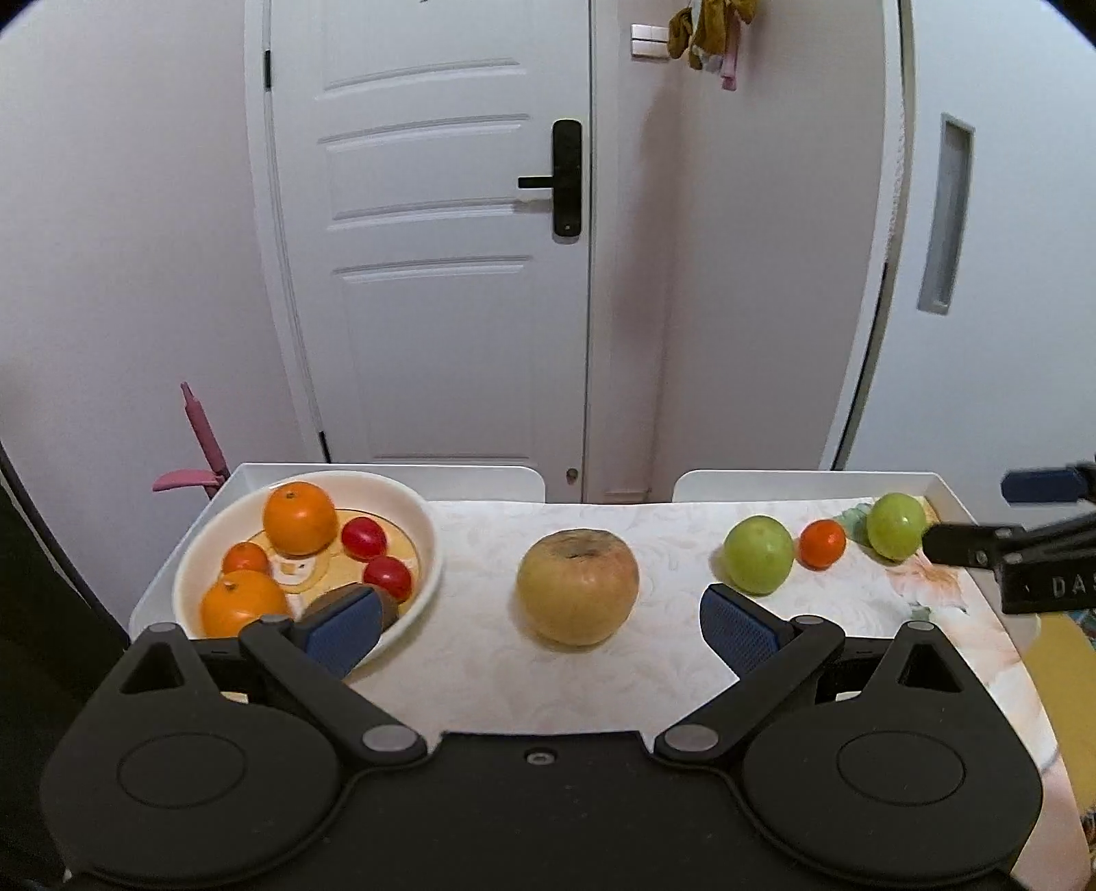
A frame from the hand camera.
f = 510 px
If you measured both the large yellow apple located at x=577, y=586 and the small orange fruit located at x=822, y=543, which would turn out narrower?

small orange fruit

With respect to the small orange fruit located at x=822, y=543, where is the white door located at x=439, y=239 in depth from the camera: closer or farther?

farther

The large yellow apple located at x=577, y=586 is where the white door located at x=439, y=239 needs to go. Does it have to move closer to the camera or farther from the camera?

closer

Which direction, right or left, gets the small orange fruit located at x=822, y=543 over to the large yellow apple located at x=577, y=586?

left

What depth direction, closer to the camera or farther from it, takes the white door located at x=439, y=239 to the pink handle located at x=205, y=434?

closer

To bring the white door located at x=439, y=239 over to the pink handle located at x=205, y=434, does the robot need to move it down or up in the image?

down

